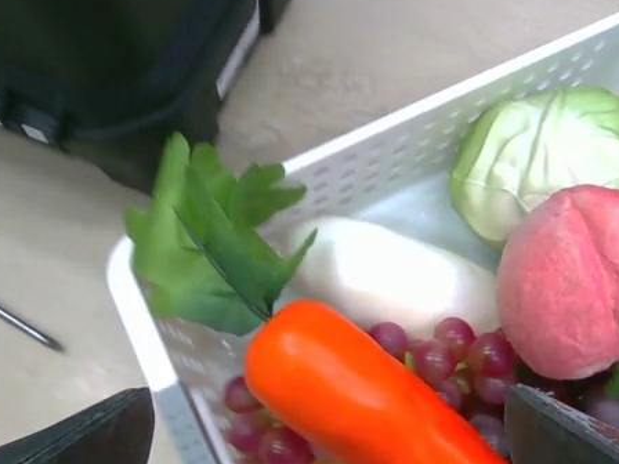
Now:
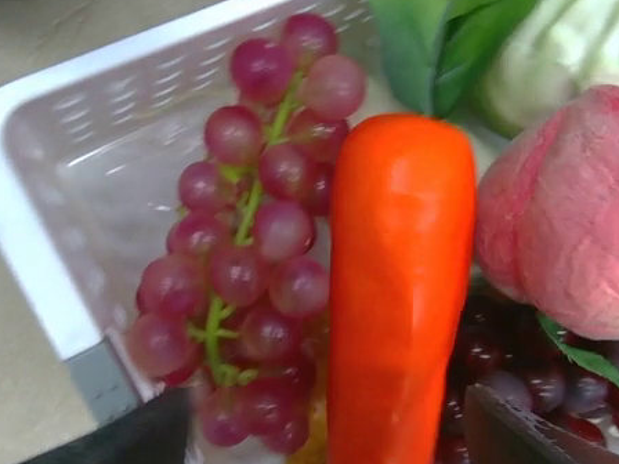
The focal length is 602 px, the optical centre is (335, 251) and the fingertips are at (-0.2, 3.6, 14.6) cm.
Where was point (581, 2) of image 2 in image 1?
[509, 145]
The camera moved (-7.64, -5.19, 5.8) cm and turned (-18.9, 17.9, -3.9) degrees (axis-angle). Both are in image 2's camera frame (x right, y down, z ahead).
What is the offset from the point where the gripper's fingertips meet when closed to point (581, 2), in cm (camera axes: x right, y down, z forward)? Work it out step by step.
Same point in image 1: (509, 145)
Lens distortion: small
Without the rotation = (509, 145) rotated by (18.9, -17.9, 3.9) degrees = (338, -65)
Shift in x = 338 − 581 = -243 px
Pixels from centre = 338 − 335 = 3 px
Depth = (focal length × move right − pixels from centre × move ahead) / shift = (602 × (-7.64) − 3 × 5.8) / (-243) = (-4599.28 − 17.4) / (-243) = -4616.68 / (-243) = 19.0 cm
Right of the camera = (x − centre x) × depth / focal length = (581 − 335) × 19.0 / 602 = 7.8 cm
Down from the camera = (y − centre y) × depth / focal length = (2 − 251) × 19.0 / 602 = -7.9 cm
From the fingertips = (right, down, depth) − fingertips = (7.8, -7.9, 19.0) − (-0.2, 3.6, 14.6) = (8.0, -11.5, 4.4) cm
Is that point where the fingertips would close? no
